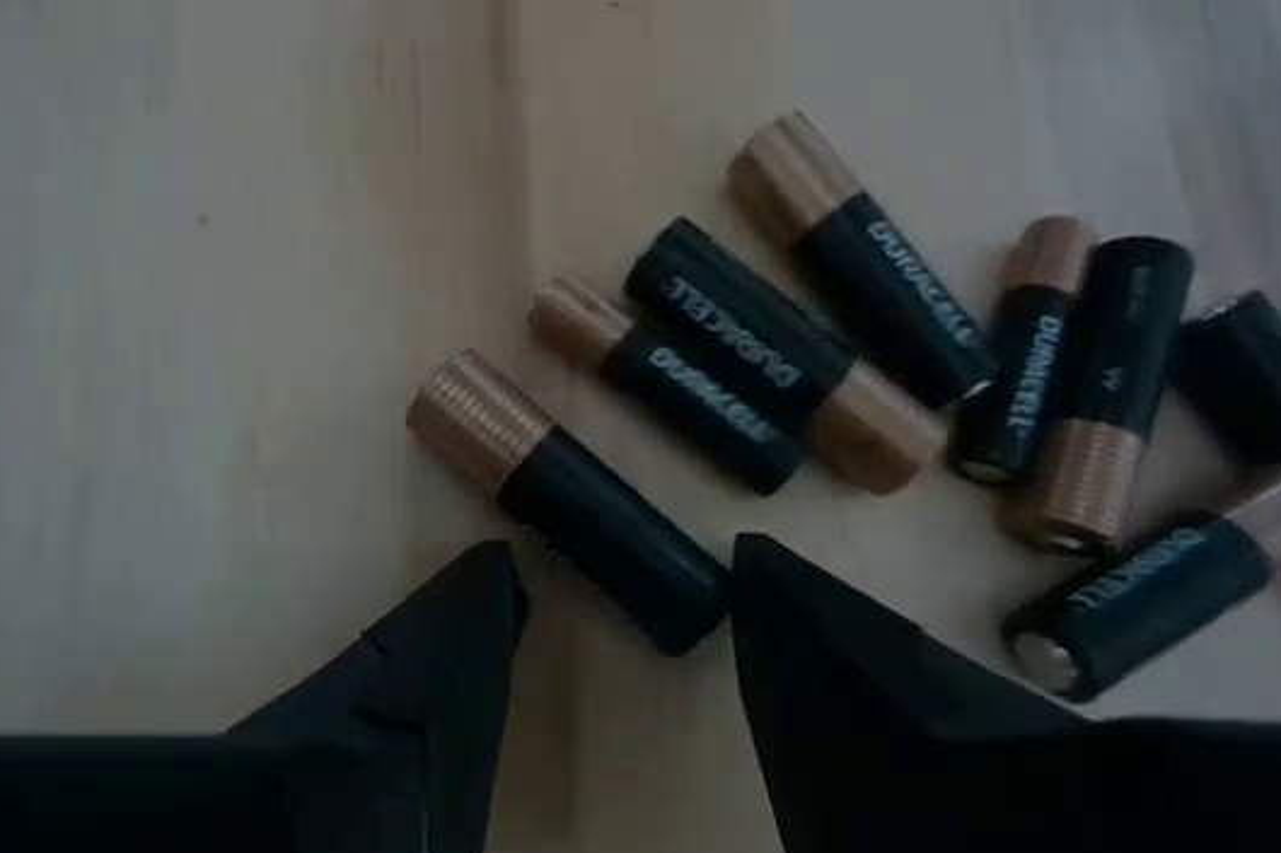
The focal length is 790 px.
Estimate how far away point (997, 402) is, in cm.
11.3
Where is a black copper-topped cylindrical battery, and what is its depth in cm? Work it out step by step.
Pixel: (808, 204)
Edges: (754, 136), (967, 395)
Size in pixels = √((967 − 754)² + (395 − 136)²) = 335 px
Actual size ≈ 4.8 cm
Distance from the camera = focal length × actual size / size in pixels = 790 × 4.8 / 335 = 11.3 cm
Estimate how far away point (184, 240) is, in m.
0.117
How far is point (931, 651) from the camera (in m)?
0.071
